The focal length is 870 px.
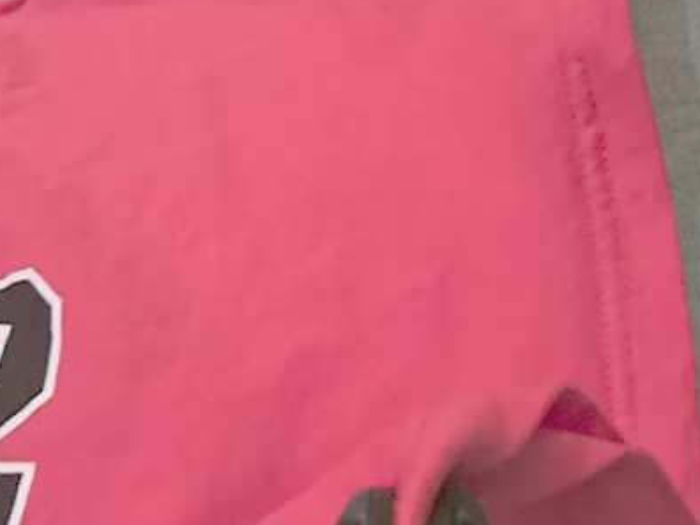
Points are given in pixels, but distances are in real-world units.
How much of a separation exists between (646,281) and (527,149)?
43 millimetres

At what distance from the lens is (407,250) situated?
19.3cm

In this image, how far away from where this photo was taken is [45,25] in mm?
290

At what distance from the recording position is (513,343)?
0.172 metres

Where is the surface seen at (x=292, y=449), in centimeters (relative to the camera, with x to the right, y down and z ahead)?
(-1.1, 3.7, 17.0)

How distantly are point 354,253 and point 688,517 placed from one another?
0.093 meters

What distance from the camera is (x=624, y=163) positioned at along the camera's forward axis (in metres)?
0.186

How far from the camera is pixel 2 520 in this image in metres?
0.177

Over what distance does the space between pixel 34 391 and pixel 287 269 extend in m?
0.062

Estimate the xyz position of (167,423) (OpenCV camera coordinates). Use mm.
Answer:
(-38, 33, 180)

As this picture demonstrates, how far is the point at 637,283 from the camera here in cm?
17.1

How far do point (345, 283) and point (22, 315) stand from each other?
3.07 inches

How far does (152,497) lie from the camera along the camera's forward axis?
0.559 feet

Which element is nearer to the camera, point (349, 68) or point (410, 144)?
point (410, 144)

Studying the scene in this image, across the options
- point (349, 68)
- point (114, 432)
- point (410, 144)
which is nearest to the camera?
point (114, 432)

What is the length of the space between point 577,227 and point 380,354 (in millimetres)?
48

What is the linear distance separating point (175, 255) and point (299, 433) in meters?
0.062

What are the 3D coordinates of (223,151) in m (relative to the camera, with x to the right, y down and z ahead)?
(-0.031, -0.027, 0.231)

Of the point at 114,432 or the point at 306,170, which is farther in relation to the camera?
the point at 306,170

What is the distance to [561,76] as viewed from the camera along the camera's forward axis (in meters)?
0.201

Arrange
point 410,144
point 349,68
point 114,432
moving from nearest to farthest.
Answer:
point 114,432, point 410,144, point 349,68

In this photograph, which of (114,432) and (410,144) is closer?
(114,432)

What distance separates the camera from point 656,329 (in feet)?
0.539
